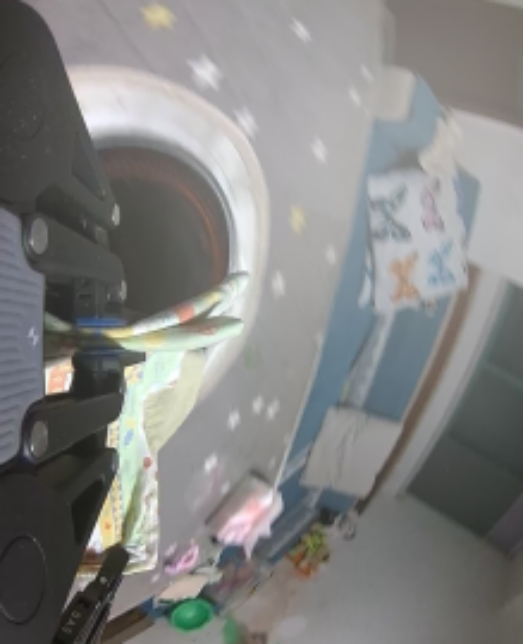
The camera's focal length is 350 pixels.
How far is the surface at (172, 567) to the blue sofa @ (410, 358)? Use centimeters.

My estimate is 158 cm.

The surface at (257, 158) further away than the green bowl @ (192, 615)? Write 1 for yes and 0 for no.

0

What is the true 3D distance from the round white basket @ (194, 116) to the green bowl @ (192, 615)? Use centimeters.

approx 212 cm

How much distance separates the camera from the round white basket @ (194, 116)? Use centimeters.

It's roughly 22 cm from the lens.

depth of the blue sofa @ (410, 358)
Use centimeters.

Its depth is about 172 cm.

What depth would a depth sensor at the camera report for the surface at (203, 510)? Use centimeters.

The surface at (203, 510) sits about 48 cm away.

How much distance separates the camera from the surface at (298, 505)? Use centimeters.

I'd say 217 cm.

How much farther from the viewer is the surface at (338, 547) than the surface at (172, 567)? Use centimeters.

Just about 160 cm.

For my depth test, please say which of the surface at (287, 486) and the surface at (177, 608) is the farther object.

That's the surface at (287, 486).

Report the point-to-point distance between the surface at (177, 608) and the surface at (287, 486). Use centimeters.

About 97 cm.

